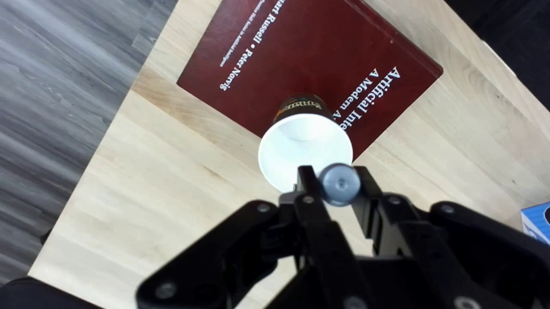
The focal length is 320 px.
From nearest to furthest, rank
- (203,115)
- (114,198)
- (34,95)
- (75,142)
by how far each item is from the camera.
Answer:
(203,115) → (114,198) → (34,95) → (75,142)

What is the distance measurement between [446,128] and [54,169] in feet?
5.749

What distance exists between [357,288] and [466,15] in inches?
53.07

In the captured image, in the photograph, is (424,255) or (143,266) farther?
(143,266)

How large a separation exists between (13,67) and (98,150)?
4.069 ft

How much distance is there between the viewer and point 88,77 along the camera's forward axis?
131.9cm

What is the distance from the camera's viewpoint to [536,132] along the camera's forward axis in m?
0.420

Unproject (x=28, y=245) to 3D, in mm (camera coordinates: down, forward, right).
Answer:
(533, 1860, -1461)

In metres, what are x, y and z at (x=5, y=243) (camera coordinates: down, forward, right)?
(0.525, 1.866, -1.600)

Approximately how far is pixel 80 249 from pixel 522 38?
1.504 meters

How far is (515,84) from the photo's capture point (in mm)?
390

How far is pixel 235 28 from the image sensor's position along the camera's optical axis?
0.341 meters

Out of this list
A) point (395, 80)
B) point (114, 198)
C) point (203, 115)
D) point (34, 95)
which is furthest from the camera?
point (34, 95)

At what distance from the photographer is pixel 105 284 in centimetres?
61.4

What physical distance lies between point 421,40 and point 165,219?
45.8cm

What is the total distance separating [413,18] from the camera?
360 millimetres

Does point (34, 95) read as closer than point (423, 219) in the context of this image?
No

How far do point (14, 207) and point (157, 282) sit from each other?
7.060 feet

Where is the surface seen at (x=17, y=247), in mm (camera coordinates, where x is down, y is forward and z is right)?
(548, 1875, -1536)

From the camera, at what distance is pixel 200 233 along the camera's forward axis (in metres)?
0.539

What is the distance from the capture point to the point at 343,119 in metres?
0.387

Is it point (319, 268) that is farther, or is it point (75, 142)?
point (75, 142)

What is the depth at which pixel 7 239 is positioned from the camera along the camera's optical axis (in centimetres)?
184.7
